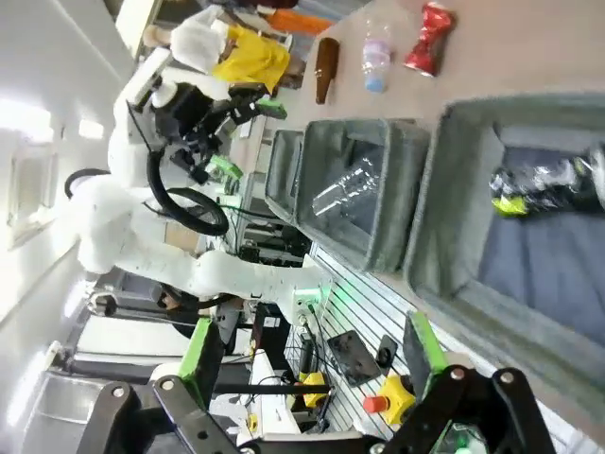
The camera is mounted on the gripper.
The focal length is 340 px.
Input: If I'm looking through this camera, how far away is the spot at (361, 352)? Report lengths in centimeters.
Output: 68.9 centimeters
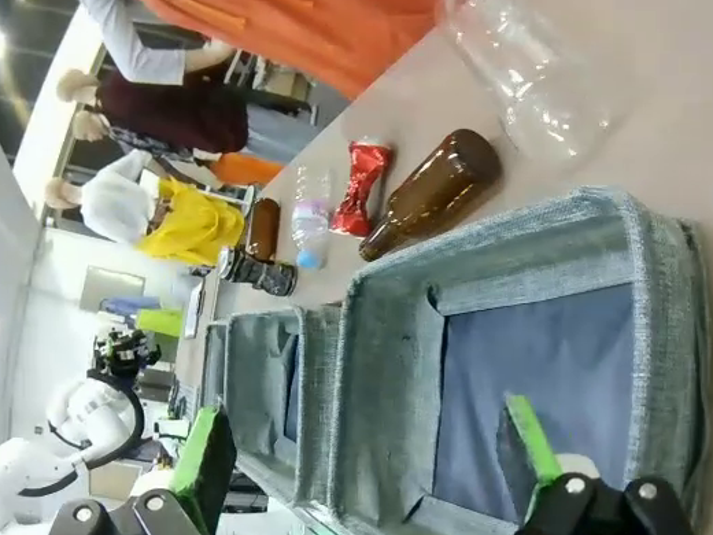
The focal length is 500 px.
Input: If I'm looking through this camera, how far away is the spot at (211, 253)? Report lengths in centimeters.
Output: 267.1 centimeters
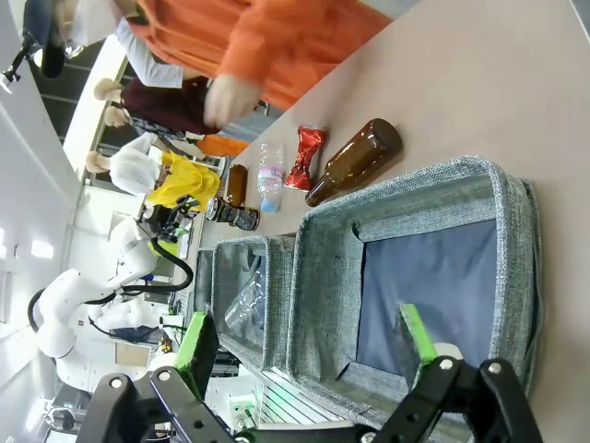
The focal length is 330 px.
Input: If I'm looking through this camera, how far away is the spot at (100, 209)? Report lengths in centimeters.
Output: 506.6 centimeters
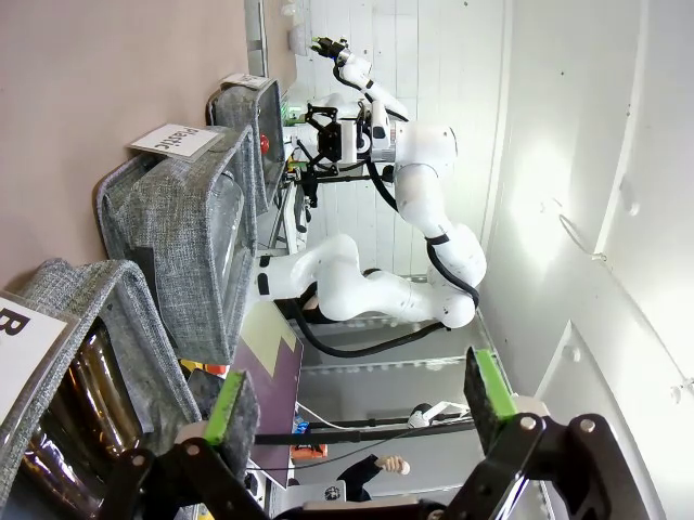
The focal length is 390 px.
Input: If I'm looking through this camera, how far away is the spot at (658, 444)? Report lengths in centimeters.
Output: 134.2 centimeters
